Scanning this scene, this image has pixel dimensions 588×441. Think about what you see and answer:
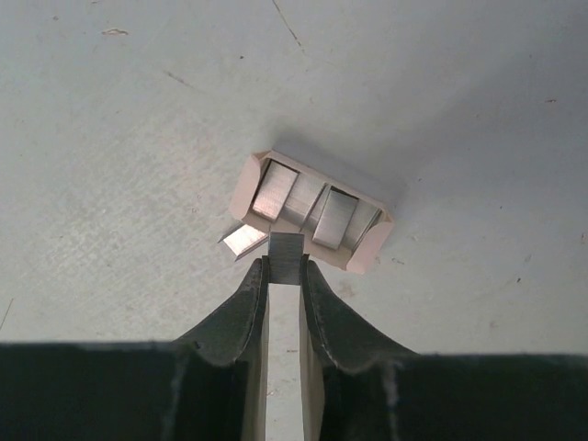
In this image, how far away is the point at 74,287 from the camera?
0.759 feet

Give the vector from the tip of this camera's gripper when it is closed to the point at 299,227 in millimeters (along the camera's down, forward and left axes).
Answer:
(-14, 33, -5)

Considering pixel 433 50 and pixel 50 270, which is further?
pixel 50 270

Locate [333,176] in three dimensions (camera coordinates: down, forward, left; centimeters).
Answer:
(-1.9, 16.9, -1.7)

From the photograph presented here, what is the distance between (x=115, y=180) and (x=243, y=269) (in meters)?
0.08

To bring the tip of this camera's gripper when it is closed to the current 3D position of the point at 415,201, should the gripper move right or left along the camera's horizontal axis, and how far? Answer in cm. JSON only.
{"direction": "right", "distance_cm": 5.4}

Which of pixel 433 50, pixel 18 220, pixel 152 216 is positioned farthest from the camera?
pixel 18 220

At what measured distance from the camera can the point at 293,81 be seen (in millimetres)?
155

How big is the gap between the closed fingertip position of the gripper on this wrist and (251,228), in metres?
0.04

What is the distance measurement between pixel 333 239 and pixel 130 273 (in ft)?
0.38

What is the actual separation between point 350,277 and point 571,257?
0.303ft

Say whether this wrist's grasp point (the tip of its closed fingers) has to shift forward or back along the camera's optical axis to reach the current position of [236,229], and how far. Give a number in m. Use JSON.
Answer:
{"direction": "forward", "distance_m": 0.041}

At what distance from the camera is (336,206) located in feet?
0.57

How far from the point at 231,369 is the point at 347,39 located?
0.13 metres

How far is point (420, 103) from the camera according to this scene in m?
0.15

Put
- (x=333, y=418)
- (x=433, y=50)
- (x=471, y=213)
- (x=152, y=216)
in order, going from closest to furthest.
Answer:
(x=333, y=418), (x=433, y=50), (x=471, y=213), (x=152, y=216)

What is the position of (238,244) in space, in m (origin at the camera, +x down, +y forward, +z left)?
(0.012, 0.194, 0.027)

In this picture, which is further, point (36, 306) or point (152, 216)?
point (36, 306)

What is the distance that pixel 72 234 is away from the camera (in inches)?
8.41

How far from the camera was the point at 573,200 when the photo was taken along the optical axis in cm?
15.3

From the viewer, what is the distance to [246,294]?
103mm

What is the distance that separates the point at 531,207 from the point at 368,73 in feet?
0.28

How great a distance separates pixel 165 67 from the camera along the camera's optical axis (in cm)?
16.2

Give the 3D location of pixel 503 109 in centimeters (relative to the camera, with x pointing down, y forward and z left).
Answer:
(-4.0, 14.4, -7.7)

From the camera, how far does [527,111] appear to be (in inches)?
5.64

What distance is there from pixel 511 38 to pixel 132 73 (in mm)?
146
